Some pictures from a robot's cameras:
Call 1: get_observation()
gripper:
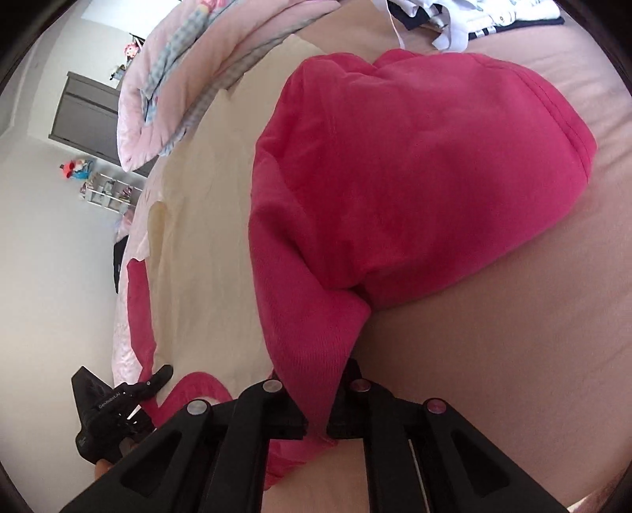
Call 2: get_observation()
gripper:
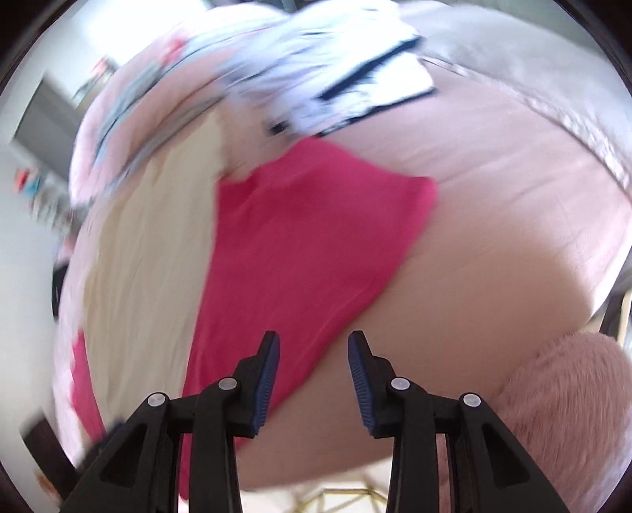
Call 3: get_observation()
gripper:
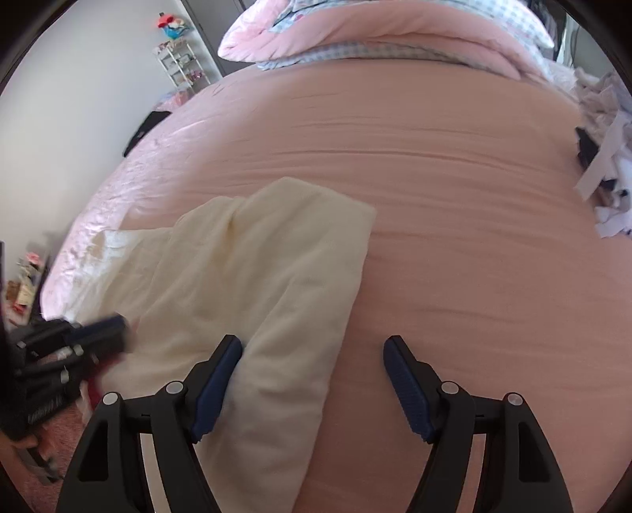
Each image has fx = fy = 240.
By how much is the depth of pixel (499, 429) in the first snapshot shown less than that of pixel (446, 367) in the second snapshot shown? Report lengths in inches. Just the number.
2.7
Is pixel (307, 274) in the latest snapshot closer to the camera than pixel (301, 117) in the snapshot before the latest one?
Yes.
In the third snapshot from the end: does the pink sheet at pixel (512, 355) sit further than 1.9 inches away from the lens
Yes.
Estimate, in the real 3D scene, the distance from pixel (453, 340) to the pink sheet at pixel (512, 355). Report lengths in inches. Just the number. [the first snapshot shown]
1.2
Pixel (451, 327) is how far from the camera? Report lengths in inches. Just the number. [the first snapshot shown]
3.9
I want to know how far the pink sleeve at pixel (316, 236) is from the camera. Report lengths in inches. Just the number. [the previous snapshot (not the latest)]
8.5
